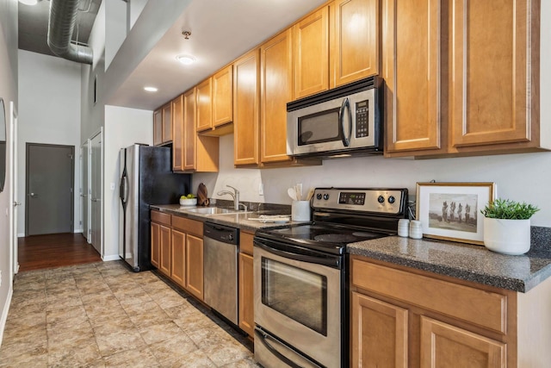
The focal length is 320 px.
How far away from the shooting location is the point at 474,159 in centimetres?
168

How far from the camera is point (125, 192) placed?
4.44 metres

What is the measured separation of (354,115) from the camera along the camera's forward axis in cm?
184

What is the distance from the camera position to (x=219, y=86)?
329cm

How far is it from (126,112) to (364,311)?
182 inches

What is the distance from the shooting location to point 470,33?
1421mm

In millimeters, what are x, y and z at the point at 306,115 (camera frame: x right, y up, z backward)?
(212, 459, -2176)

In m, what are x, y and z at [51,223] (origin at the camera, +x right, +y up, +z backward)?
(-4.94, -0.87, -7.11)

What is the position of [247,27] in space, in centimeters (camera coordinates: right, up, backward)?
(-21, 117, -241)

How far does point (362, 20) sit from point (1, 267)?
331 centimetres

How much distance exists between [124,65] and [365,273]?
3551 mm

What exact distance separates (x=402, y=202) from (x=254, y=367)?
1.40 meters

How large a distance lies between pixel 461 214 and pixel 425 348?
727 mm

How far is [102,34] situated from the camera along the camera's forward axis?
16.3 feet

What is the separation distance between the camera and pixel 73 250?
5504 millimetres

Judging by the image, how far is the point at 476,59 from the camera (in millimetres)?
1402

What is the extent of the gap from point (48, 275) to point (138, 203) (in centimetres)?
139

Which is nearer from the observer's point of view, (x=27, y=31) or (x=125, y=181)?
(x=125, y=181)

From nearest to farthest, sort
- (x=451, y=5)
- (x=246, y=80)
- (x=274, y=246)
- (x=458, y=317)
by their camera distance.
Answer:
(x=458, y=317), (x=451, y=5), (x=274, y=246), (x=246, y=80)

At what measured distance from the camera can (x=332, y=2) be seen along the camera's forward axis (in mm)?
2029

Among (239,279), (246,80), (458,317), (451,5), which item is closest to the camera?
(458,317)

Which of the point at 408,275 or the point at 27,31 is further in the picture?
the point at 27,31

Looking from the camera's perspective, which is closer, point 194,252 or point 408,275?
point 408,275
